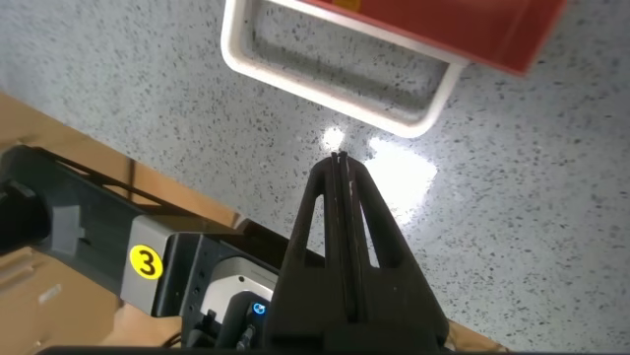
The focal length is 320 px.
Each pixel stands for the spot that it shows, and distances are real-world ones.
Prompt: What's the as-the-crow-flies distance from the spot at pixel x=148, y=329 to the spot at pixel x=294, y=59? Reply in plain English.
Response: approx 1853 millimeters

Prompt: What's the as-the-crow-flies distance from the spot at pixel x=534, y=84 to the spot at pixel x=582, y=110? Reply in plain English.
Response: approx 33 millimeters

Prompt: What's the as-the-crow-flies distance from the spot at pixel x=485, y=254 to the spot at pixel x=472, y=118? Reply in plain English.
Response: approx 106 millimeters

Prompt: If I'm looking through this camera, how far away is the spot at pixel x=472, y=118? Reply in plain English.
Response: That's 214 millimeters.

